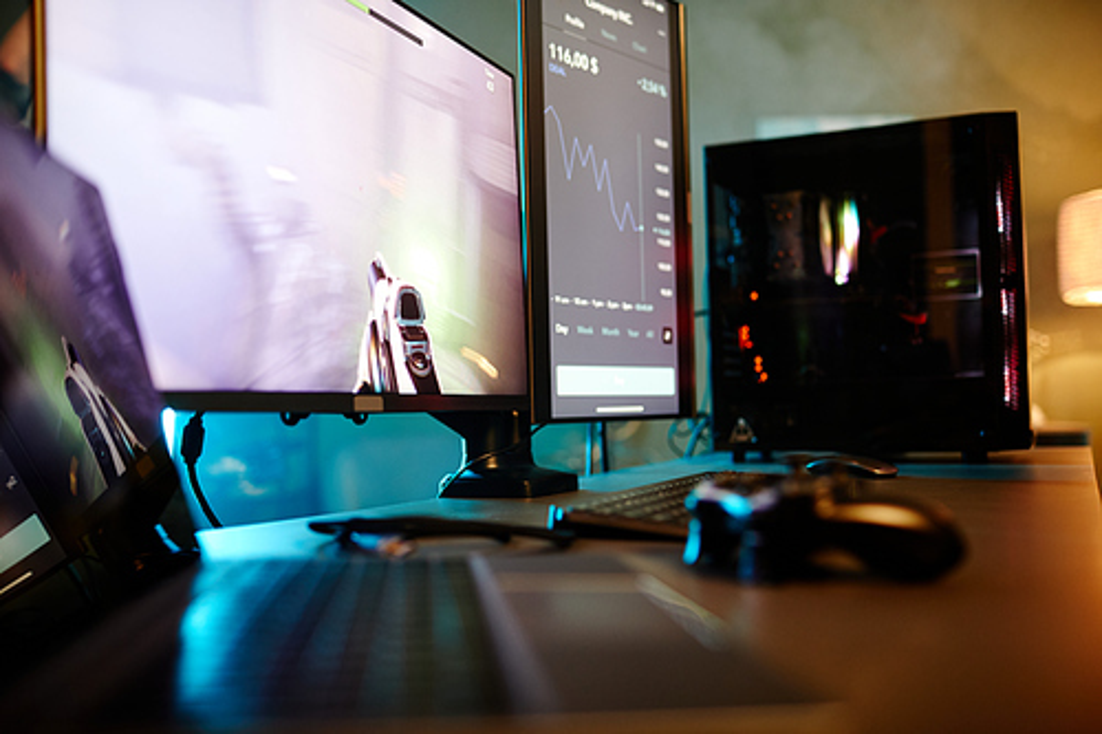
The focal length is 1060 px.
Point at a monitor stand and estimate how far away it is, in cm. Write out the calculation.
Pixel: (499, 459)
Endpoints: (433, 415), (574, 490)
Apparent size = sqrt((574 - 433)**2 + (490 - 415)**2) = 160 px
Real size ~ 19.4 cm
Distance = focal length * real size / apparent size = 1060 * 19.4 / 160 = 128.5 cm
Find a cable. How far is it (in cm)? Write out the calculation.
Pixel: (192, 459)
Endpoints: (190, 419), (212, 525)
Apparent size = sqrt((212 - 190)**2 + (525 - 419)**2) = 108 px
Real size ~ 11.0 cm
Distance = focal length * real size / apparent size = 1060 * 11.0 / 108 = 108.0 cm
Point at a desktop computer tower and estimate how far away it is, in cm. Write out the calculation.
Pixel: (869, 289)
Endpoints: (816, 448), (926, 122)
Apparent size = sqrt((926 - 816)**2 + (448 - 122)**2) = 344 px
Real size ~ 51.8 cm
Distance = focal length * real size / apparent size = 1060 * 51.8 / 344 = 159.6 cm
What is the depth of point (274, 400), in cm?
96.2
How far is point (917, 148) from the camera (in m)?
1.572
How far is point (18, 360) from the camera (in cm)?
74.7
